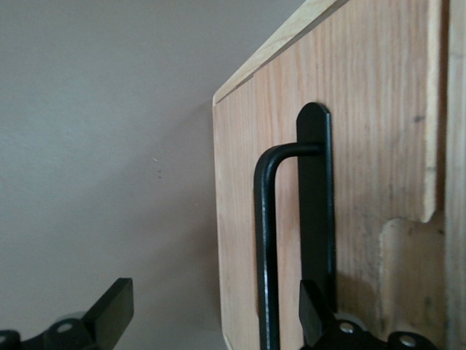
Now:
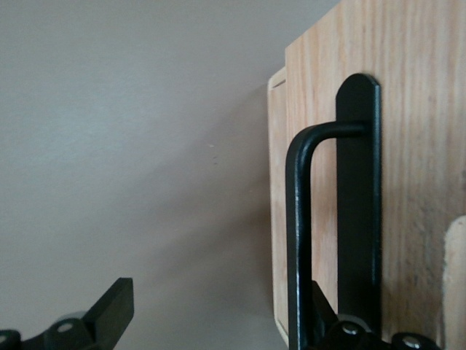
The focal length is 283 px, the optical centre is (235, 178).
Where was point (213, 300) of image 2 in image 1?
[159, 315]
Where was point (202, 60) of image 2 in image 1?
[144, 77]
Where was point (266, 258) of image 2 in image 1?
[212, 270]
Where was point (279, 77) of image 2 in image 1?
[220, 94]
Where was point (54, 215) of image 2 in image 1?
out of view
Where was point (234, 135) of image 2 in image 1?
[178, 149]
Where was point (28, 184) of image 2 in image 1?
out of view
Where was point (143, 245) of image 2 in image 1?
[83, 262]
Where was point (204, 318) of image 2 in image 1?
[150, 335]
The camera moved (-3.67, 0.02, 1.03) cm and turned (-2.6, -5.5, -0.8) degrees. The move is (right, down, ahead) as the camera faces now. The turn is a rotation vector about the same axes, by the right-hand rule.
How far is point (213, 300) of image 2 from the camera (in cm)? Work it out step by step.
Match in image 1: (159, 315)
Lens distortion: small
Without the rotation = (159, 315) rotated by (2.6, 5.5, 0.8) degrees = (187, 296)
Parallax in x = 187 − 213 = -26 px
Pixels from centre = 187 − 235 = -48 px
Depth = (focal length × move right − pixels from centre × move ahead) / parallax = (283 × (-3.67) − (-48) × 1.03) / (-26) = (-1038.61 − (-49.44)) / (-26) = -989.17 / (-26) = 38.0 cm
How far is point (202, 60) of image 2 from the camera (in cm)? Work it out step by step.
Match in image 1: (144, 77)
Lens distortion: small
Without the rotation = (144, 77) rotated by (2.6, 5.5, 0.8) degrees = (173, 64)
Parallax in x = 173 − 202 = -29 px
Pixels from centre = 173 − 235 = -62 px
Depth = (focal length × move right − pixels from centre × move ahead) / parallax = (283 × (-3.67) − (-62) × 1.03) / (-29) = (-1038.61 − (-63.86)) / (-29) = -974.75 / (-29) = 33.6 cm
